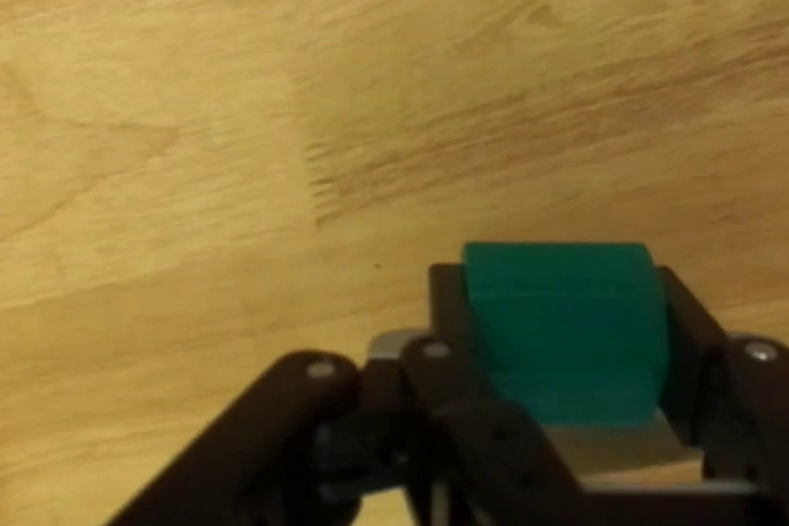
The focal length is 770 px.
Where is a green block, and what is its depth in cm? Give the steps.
Position in the image: (567, 297)
Edges: (564, 243), (564, 424)
Size in the image = 424 − 243 = 181 px
Real size ≈ 3.7 cm
Distance from the camera = focal length × real size / size in the image = 770 × 3.7 / 181 = 15.7 cm
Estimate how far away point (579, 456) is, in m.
0.184
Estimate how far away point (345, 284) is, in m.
0.198
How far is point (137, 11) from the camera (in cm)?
21.8
